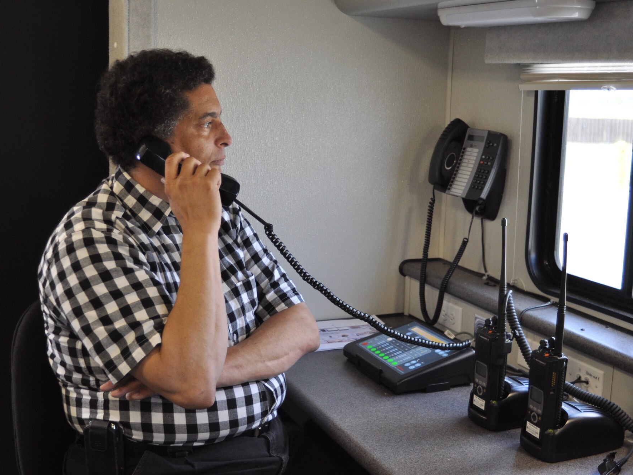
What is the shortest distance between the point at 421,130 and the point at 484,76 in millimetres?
304

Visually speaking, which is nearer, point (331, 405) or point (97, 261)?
point (97, 261)

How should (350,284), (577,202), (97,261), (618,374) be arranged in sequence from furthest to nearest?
(350,284)
(577,202)
(618,374)
(97,261)

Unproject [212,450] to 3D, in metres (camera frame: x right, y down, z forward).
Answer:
(-0.24, 0.48, 1.44)

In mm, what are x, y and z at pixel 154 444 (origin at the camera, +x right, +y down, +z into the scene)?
(-357, 458, 1403)

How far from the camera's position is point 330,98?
217 centimetres

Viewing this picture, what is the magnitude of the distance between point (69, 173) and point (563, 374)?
177 centimetres

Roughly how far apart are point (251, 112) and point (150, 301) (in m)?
0.97

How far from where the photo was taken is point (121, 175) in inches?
58.7

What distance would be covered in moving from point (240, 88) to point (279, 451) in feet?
3.71

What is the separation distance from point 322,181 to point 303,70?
38 centimetres

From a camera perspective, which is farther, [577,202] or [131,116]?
[577,202]

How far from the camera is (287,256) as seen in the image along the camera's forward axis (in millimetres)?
1927

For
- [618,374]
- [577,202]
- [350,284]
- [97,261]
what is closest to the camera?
[97,261]

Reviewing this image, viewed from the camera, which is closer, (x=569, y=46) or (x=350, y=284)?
(x=569, y=46)

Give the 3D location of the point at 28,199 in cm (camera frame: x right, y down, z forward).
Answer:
(-101, -13, 223)

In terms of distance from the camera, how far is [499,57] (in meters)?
1.86

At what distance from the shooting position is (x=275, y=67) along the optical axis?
81.6 inches

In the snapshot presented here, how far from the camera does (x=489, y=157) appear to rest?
2.05 meters

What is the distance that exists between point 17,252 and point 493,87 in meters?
1.74

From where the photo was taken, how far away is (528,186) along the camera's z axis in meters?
1.98

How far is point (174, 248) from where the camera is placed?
1.50 m

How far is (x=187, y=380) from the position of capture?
125 cm
